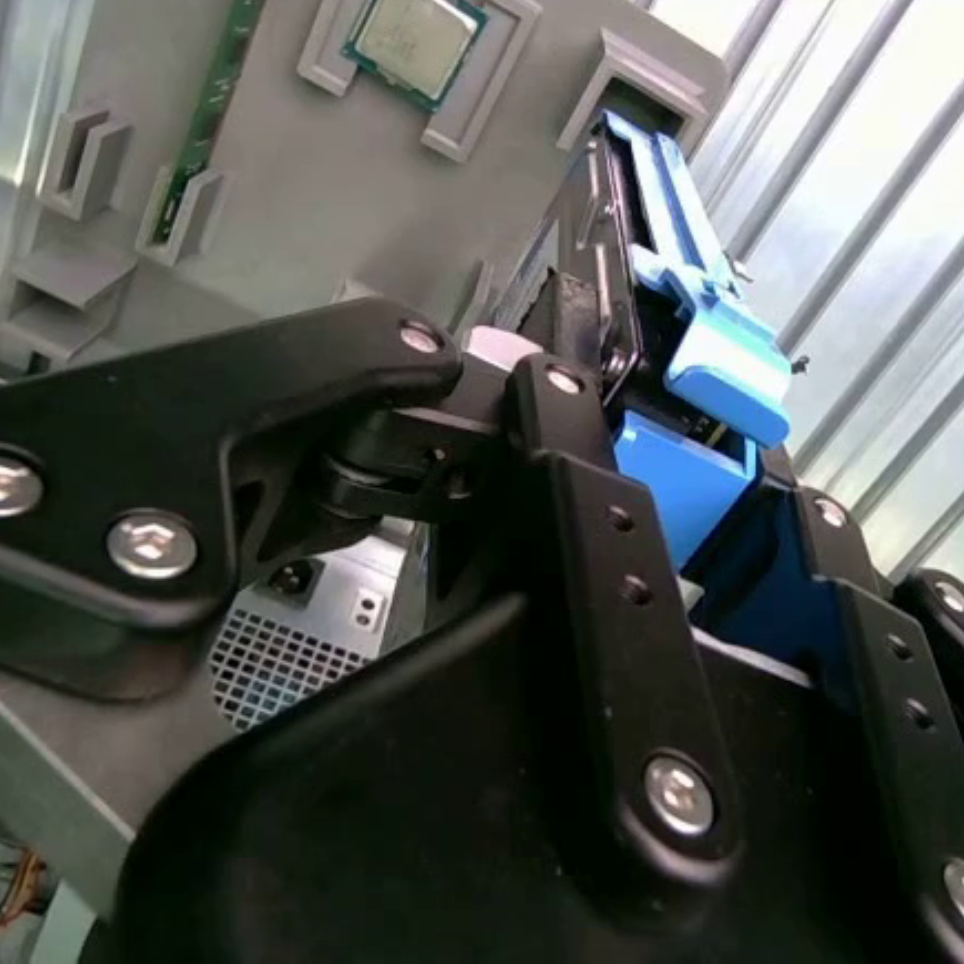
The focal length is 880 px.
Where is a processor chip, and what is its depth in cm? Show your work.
Pixel: (413, 34)
Edge pixels: (367, 4), (459, 63)
Apparent size = sqrt((459 - 367)**2 + (63 - 4)**2) = 109 px
True size ~ 3.5 cm
Distance = focal length * true size / apparent size = 880 * 3.5 / 109 = 28.3 cm
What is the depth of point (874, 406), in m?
0.38
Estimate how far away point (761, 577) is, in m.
0.12
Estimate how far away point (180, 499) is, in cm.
7.3
